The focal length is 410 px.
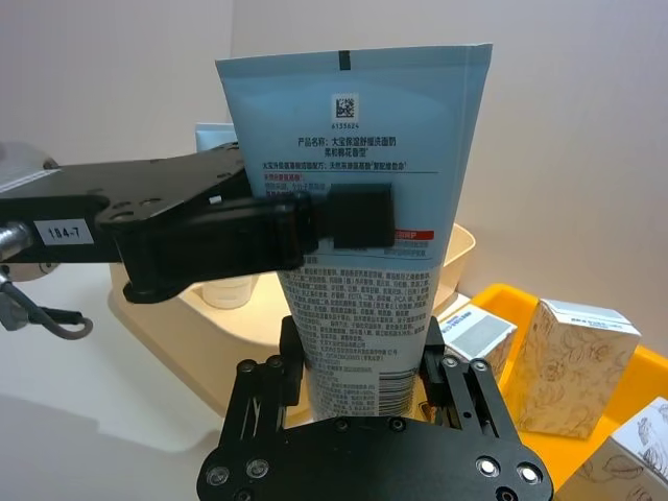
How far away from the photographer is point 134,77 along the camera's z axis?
2.033 feet

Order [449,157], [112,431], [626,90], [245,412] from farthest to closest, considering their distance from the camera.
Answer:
1. [626,90]
2. [112,431]
3. [245,412]
4. [449,157]

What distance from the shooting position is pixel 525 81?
1.365ft

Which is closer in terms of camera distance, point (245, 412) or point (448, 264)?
point (245, 412)

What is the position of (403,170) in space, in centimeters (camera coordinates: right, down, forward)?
(1.8, -2.1, 10.6)

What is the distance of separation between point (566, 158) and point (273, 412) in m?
0.40

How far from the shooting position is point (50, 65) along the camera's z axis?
536 mm

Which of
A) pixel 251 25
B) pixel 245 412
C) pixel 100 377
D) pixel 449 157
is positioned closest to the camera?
pixel 449 157

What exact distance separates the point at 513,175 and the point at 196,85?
0.54 m

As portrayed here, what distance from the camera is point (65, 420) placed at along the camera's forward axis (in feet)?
0.90

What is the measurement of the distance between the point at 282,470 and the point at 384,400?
0.183ft

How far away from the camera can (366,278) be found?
0.422ft

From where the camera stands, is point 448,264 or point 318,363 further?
point 448,264

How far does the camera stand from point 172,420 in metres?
0.28

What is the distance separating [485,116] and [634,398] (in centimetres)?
30.4

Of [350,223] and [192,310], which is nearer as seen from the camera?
[350,223]

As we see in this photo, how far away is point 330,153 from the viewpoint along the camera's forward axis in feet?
0.36

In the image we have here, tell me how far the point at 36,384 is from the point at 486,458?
32.2 centimetres

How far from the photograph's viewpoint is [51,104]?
1.823 feet

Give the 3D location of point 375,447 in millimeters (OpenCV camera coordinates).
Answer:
(11, 55, 114)

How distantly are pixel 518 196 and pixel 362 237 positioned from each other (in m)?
0.39

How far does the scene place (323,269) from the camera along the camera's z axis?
13.0 centimetres

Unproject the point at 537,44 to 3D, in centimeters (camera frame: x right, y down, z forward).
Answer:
(19.9, -20.4, 40.1)
